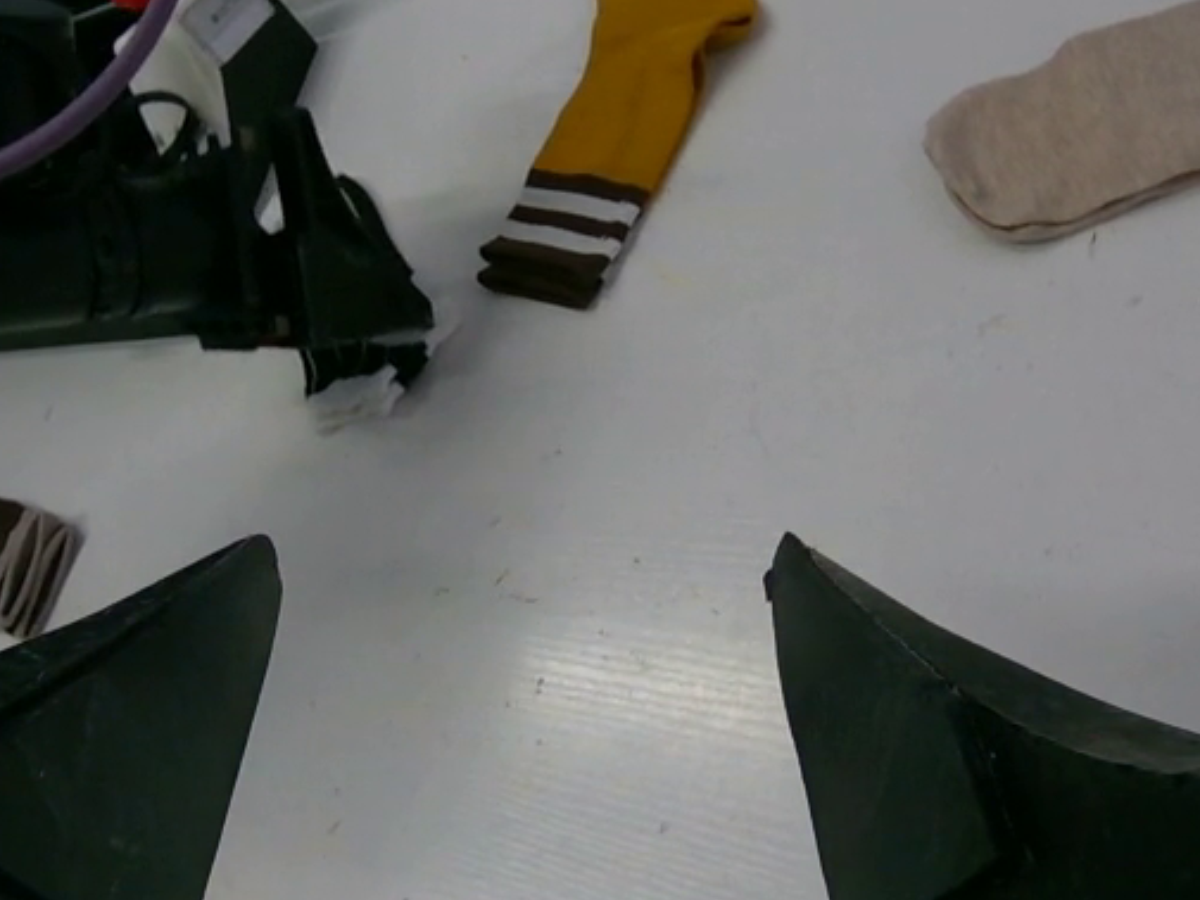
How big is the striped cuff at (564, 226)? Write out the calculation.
Actual size ~ 7.1 cm
Edge pixels: (527, 295), (592, 176)
Size in pixels = sqrt((592 - 527)**2 + (295 - 176)**2) = 136 px
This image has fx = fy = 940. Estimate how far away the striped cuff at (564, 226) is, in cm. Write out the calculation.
Distance = focal length * actual size / size in pixels = 940 * 7.1 / 136 = 49.1 cm
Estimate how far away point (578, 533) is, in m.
0.397
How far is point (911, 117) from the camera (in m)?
0.406
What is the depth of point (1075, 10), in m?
0.389
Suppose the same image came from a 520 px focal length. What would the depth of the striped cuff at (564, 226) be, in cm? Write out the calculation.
Distance = focal length * actual size / size in pixels = 520 * 7.1 / 136 = 27.1 cm
